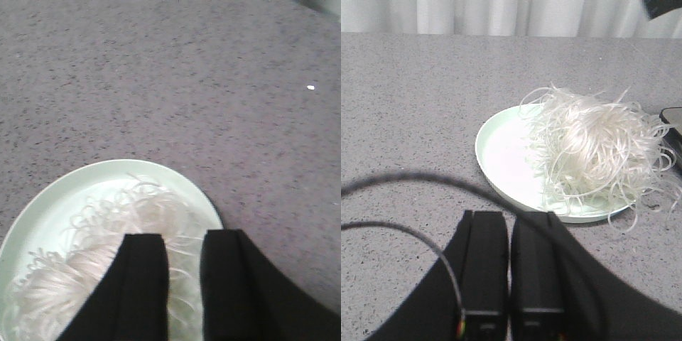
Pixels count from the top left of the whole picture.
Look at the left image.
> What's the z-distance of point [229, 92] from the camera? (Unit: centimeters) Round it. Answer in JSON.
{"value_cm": 37}
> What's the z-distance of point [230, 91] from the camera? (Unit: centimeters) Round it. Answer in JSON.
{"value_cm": 37}
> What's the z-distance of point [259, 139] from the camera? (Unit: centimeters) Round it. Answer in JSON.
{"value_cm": 34}
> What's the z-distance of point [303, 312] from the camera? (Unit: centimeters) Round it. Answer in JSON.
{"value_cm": 7}
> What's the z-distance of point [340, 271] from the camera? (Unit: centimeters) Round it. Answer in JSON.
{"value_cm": 28}
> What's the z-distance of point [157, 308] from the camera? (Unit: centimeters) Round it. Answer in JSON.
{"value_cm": 8}
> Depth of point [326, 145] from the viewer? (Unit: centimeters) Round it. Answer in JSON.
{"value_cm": 33}
